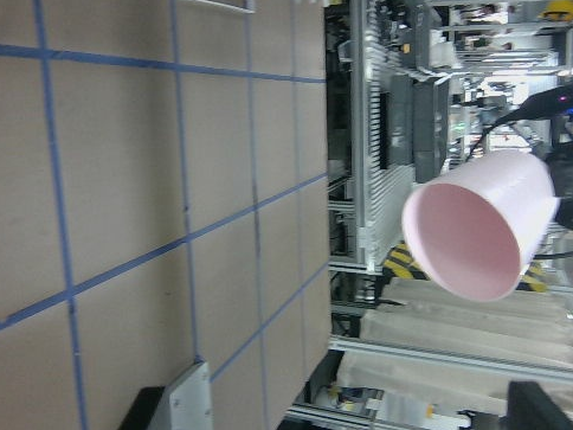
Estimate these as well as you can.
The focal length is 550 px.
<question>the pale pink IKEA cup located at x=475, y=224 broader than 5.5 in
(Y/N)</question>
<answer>N</answer>
